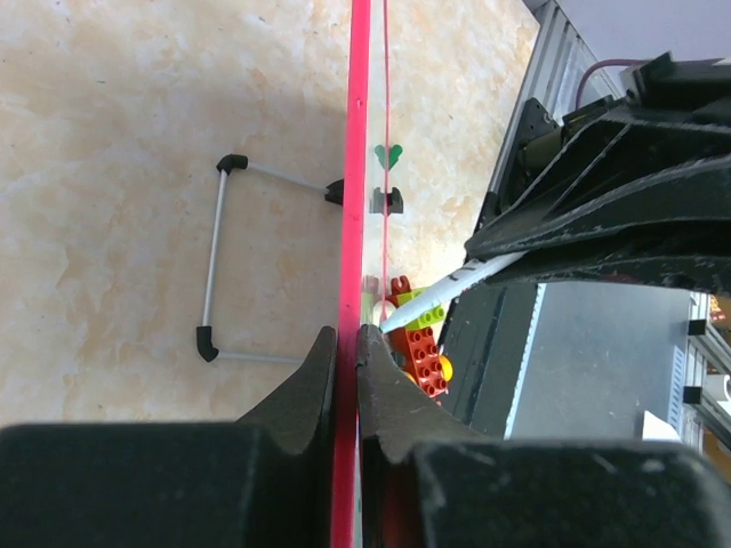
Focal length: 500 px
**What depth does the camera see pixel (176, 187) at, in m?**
0.352 m

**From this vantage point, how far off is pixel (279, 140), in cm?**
41.2 cm

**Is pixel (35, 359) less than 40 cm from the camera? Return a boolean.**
true

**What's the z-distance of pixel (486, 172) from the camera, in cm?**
58.4 cm

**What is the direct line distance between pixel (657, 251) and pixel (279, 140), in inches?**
12.2 in

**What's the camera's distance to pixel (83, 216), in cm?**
31.1 cm

